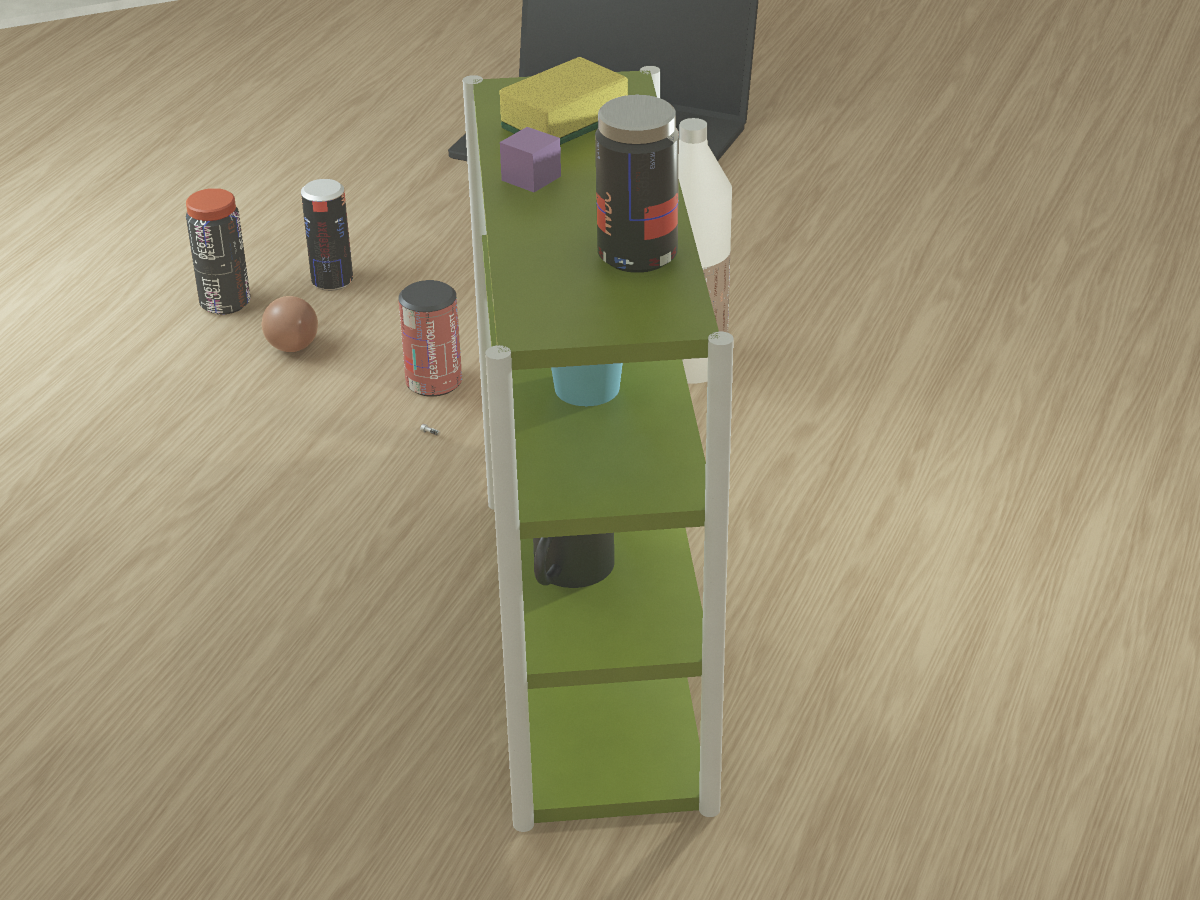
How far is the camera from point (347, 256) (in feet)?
8.13

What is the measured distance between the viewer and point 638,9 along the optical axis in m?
2.83

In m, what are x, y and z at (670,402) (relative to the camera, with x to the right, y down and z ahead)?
(0.060, -0.040, 1.688)

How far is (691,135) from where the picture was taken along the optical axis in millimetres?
2158

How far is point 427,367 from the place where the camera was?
2.27 meters

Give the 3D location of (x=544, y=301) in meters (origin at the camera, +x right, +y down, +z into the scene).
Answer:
(-0.042, -0.114, 1.519)

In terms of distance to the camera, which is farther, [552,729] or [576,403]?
[552,729]

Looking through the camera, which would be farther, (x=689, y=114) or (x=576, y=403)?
(x=689, y=114)

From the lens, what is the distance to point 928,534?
2.08m

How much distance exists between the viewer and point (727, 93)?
2.82m

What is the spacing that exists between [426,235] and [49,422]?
1.905 ft

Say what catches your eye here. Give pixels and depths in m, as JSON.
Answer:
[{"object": "can", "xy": [327, 234], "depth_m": 2.444}, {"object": "jar", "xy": [637, 183], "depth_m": 1.500}]

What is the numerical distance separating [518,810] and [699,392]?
709 millimetres

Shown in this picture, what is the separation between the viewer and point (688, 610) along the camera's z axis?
5.618 feet

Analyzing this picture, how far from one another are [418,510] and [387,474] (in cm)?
7.6

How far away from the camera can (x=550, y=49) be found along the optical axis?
9.544 feet

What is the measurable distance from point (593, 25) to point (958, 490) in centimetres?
105.9

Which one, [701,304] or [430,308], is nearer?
[701,304]
